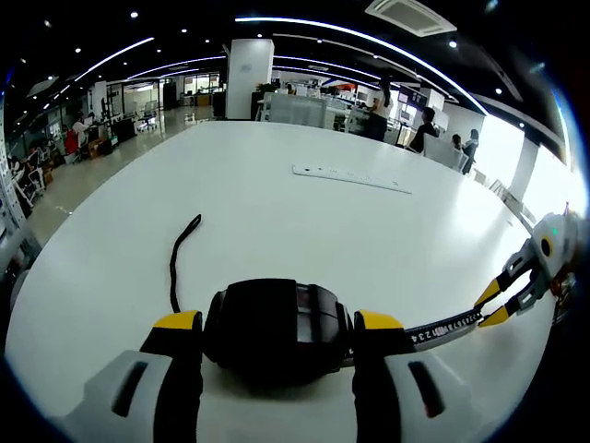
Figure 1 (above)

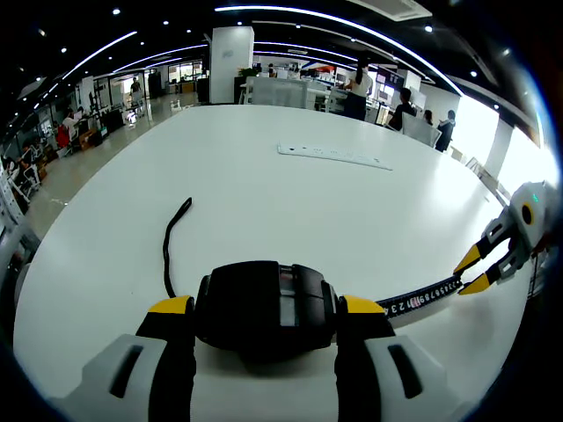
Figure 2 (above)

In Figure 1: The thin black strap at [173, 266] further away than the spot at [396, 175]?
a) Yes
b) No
b
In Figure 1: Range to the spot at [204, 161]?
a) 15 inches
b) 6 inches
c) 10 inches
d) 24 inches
a
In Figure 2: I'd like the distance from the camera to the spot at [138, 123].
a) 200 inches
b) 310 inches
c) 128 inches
c
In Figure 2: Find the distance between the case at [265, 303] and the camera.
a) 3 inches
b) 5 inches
a
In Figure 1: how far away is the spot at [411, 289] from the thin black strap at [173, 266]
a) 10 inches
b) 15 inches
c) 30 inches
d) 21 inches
a
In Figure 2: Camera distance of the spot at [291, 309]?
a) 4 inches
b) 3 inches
b
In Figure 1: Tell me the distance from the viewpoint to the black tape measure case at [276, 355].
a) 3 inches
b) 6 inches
a
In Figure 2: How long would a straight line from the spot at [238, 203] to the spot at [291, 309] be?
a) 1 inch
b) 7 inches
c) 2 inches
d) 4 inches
b
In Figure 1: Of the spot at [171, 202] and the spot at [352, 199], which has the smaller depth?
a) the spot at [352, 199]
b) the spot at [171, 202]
b
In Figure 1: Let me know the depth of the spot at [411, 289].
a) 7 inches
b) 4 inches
a
